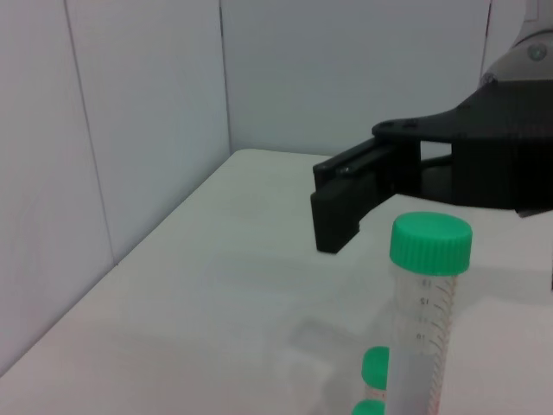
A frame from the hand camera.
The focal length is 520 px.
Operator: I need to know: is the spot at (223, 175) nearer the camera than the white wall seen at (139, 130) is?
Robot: Nope
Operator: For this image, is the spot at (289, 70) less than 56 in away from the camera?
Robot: Yep
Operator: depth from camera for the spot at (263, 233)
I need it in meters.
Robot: Somewhere near 0.65 m.
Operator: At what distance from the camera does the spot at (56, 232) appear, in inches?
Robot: Estimated at 19 in.
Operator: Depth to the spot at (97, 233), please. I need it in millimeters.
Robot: I'd say 547 mm.
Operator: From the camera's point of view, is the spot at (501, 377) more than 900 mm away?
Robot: Nope
